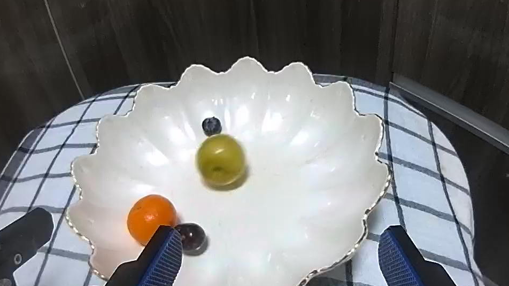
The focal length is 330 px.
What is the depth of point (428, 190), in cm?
29.8
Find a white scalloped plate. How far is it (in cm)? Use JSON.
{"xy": [302, 199], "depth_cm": 30.3}
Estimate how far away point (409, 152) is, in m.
0.34
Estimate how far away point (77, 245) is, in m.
0.28
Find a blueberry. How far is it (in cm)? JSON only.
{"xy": [211, 124], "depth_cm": 37.0}
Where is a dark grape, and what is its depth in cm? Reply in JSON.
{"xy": [193, 236], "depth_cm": 25.9}
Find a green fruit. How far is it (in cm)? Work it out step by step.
Location: (221, 161)
Edges: (211, 136), (230, 185)
Apparent span = sqrt((230 - 211)^2 + (185 - 136)^2) = 53 px
True span ≈ 5.0 cm
Distance from the camera = focal length * true span / apparent span = 330 * 5.0 / 53 = 31.1 cm
